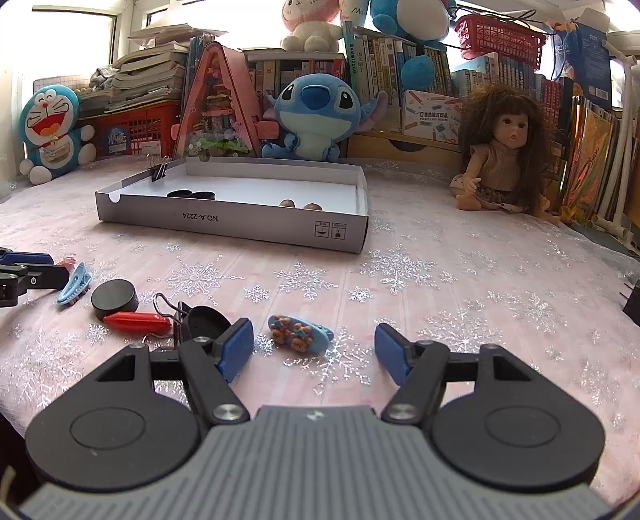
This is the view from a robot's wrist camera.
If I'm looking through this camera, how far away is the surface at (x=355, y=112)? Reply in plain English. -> I'd estimate 18.0 inches.
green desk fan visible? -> No
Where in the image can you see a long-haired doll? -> (x=504, y=156)
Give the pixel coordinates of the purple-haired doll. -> This photo doesn't show any purple-haired doll.
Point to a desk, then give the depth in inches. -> (x=440, y=272), 9.5 inches
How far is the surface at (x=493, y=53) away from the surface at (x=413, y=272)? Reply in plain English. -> ~22.3 inches
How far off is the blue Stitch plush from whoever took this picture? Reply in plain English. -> Looks like 17.3 inches.
